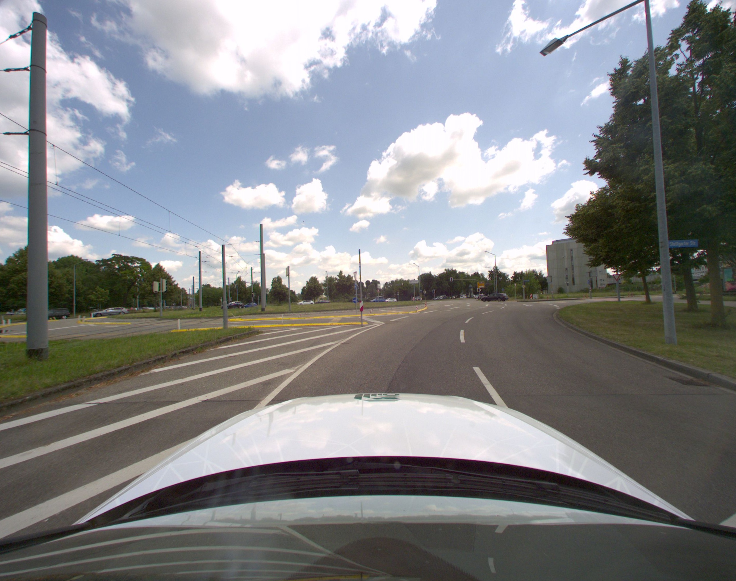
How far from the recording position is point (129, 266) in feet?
207

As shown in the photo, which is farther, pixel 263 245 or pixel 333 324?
pixel 263 245

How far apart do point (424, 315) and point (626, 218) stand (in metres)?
11.4

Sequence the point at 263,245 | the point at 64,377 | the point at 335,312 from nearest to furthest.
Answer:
1. the point at 64,377
2. the point at 335,312
3. the point at 263,245

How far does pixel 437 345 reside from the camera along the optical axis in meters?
8.29

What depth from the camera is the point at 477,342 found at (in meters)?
8.60

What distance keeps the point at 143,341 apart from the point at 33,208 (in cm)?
436

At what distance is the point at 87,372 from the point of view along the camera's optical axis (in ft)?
16.3

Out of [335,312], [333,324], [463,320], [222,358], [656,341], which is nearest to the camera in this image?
[222,358]

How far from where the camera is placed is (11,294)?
4197cm

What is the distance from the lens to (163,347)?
23.8 feet

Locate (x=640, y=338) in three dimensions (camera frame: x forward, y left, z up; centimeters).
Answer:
(807, -782, -143)

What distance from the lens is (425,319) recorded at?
16.2 metres

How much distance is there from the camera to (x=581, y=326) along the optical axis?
11.0 m

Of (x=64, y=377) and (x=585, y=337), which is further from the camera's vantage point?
(x=585, y=337)

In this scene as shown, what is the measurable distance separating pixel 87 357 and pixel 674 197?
16.5 m

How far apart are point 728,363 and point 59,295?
7414 cm

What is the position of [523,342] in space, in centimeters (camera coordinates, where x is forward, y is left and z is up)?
(843, -461, -163)

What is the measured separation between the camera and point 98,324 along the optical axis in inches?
795

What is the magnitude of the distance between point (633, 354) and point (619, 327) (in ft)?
16.4

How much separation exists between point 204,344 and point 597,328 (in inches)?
535

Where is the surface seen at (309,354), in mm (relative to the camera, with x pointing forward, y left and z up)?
(7274, 1691, -1707)

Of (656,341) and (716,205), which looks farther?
(716,205)
